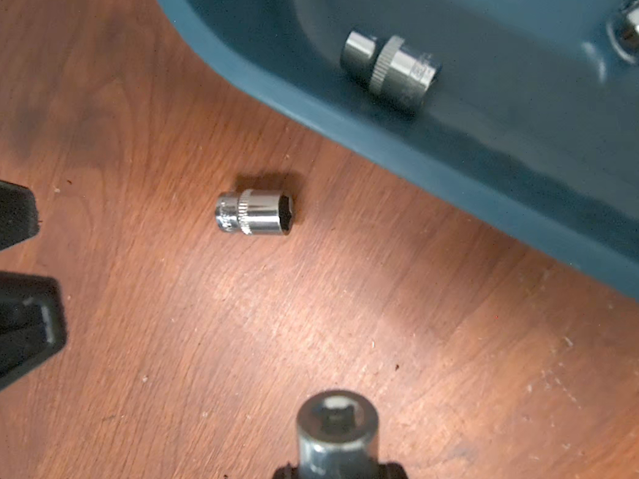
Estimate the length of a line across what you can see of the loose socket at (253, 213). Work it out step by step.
Real span ≈ 1.5 cm
Endpoints: (253, 190), (253, 234)
Span in the image = 234 − 190 = 44 px
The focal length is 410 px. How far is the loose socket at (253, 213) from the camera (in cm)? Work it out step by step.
Distance = focal length × real span ÷ span in the image = 410 × 1.5 ÷ 44 = 14.0 cm
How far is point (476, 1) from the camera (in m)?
0.124
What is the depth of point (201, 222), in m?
0.164
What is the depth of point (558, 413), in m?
0.146
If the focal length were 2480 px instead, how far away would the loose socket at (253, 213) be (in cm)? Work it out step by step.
Distance = focal length × real span ÷ span in the image = 2480 × 1.5 ÷ 44 = 84.5 cm
